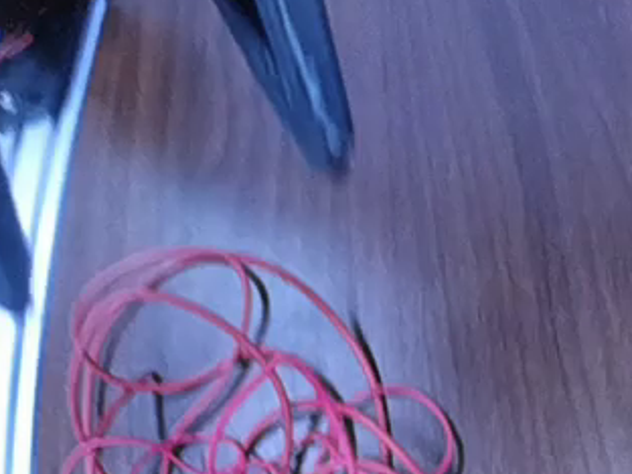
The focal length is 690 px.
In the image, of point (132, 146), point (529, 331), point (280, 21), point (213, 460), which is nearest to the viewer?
point (280, 21)

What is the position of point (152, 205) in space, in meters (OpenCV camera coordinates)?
(-0.077, -0.015, 0.321)

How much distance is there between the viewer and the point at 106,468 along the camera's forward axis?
0.28 meters

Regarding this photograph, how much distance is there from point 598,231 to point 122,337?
204 millimetres

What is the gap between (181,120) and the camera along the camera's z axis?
0.34m

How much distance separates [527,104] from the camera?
271 millimetres

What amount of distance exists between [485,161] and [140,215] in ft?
0.53

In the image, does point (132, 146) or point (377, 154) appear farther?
point (132, 146)

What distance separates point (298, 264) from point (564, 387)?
0.379 feet

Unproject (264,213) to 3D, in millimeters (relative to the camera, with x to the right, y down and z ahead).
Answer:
(-22, -10, 295)

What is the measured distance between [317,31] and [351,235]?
181mm

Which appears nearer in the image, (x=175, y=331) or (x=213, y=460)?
(x=213, y=460)

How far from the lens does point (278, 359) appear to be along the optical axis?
0.854 ft

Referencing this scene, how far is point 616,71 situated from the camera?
0.860 ft

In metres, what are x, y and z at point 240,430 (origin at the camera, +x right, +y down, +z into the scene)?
(-0.030, 0.075, 0.259)

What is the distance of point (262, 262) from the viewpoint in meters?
0.28

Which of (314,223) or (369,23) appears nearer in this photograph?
(314,223)

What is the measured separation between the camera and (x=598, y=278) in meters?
0.23

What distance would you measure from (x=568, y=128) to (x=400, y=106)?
0.07m

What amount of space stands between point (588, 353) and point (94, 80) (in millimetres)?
299

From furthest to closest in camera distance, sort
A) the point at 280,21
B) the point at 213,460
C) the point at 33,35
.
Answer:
the point at 33,35 > the point at 213,460 > the point at 280,21

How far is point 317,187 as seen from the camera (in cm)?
29.0

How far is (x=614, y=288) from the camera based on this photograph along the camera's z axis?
22.9 cm
